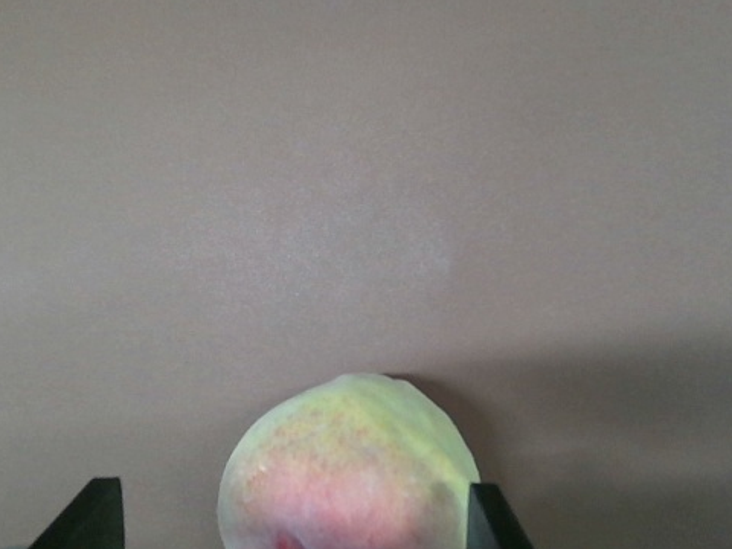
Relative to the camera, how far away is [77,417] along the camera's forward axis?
238 millimetres

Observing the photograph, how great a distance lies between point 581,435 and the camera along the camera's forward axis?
0.203 metres

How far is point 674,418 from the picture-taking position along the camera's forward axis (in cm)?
19.9

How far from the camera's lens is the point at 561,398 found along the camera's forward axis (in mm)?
205

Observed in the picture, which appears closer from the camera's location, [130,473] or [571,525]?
[571,525]

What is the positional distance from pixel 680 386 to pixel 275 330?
14.2 centimetres

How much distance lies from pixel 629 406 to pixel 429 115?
124mm

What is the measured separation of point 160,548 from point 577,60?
0.241m

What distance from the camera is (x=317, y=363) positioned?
0.221 metres

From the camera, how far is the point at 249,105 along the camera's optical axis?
23.3cm

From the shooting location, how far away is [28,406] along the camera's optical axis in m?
0.242

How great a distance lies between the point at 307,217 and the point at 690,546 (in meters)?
0.172

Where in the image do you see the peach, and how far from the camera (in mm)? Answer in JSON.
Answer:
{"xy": [343, 523], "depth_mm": 164}

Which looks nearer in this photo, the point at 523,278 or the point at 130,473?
the point at 523,278

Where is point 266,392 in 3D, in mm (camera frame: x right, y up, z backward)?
(-38, -45, -224)

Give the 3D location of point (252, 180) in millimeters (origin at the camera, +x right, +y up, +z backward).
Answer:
(-45, 37, -231)

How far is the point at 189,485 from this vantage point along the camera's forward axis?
227 millimetres

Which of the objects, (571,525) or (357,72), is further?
(357,72)
